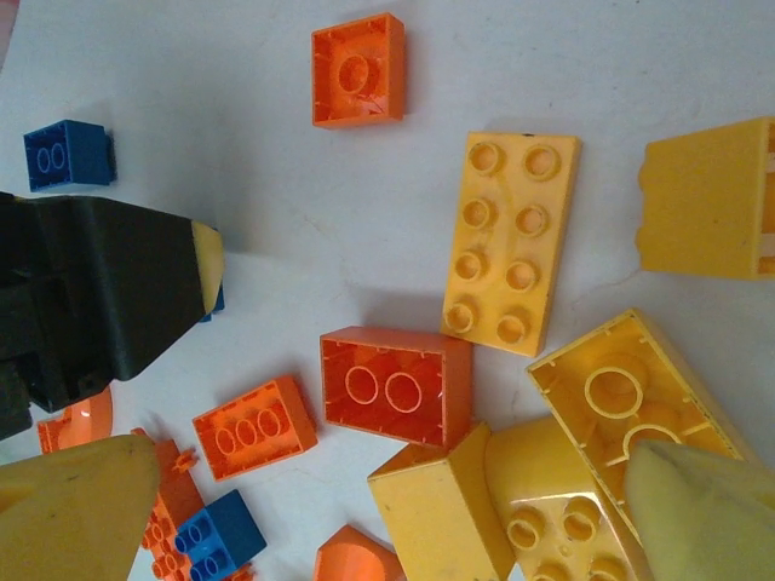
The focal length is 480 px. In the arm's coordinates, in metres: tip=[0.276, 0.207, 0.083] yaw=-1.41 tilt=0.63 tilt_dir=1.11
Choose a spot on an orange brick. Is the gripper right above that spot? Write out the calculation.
Orange brick: at (264, 426)
Where the gripper would land: (504, 372)
Offset right in the picture ~ -0.100 m
Offset up in the picture ~ -0.037 m
Picture right, in the arm's axes = (cos(yaw), sin(yaw)) = (cos(-1.41), sin(-1.41)) = (0.160, -0.987)
Picture up, in the arm's axes = (-sin(yaw), cos(yaw)) = (0.987, 0.160)
Move = offset right * picture right + offset up * picture up = -0.100 * (0.160, -0.987) + (-0.037) * (0.987, 0.160) = (-0.053, 0.093) m
Target = tip + move = (0.276, 0.207) + (-0.053, 0.093) = (0.223, 0.300) m
Length of the move = sqrt((-0.053)**2 + 0.093**2) = 0.107 m
Lined up (within 0.02 m)? 0.107 >= 0.02, so no
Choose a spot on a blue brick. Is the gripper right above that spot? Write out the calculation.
Blue brick: at (68, 151)
Where the gripper would land: (504, 372)
Offset right in the picture ~ -0.218 m
Offset up in the picture ~ 0.086 m
Picture right, in the arm's axes = (cos(yaw), sin(yaw)) = (cos(-1.41), sin(-1.41)) = (0.160, -0.987)
Picture up, in the arm's axes = (-sin(yaw), cos(yaw)) = (0.987, 0.160)
Move = offset right * picture right + offset up * picture up = -0.218 * (0.160, -0.987) + 0.086 * (0.987, 0.160) = (0.050, 0.229) m
Target = tip + move = (0.276, 0.207) + (0.050, 0.229) = (0.326, 0.436) m
Length of the move = sqrt(0.050**2 + 0.229**2) = 0.234 m
Lined up (within 0.02 m)? 0.234 >= 0.02, so no
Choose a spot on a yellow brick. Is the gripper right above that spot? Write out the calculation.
Yellow brick: at (517, 176)
Where the gripper would land: (504, 372)
Offset right in the picture ~ 0.005 m
Offset up in the picture ~ 0.061 m
Picture right, in the arm's axes = (cos(yaw), sin(yaw)) = (cos(-1.41), sin(-1.41)) = (0.160, -0.987)
Picture up, in the arm's axes = (-sin(yaw), cos(yaw)) = (0.987, 0.160)
Move = offset right * picture right + offset up * picture up = 0.005 * (0.160, -0.987) + 0.061 * (0.987, 0.160) = (0.061, 0.005) m
Target = tip + move = (0.276, 0.207) + (0.061, 0.005) = (0.337, 0.212) m
Length of the move = sqrt(0.061**2 + 0.005**2) = 0.061 m
Lined up (within 0.02 m)? 0.061 >= 0.02, so no
